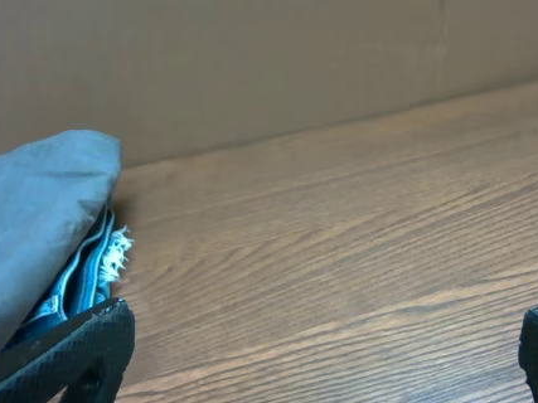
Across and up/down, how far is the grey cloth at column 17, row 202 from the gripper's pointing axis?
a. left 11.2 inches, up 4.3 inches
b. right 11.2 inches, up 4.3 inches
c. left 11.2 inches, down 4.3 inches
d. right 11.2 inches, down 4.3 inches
c. left 11.2 inches, down 4.3 inches
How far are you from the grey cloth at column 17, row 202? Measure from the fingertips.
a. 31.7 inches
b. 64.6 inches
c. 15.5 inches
c. 15.5 inches
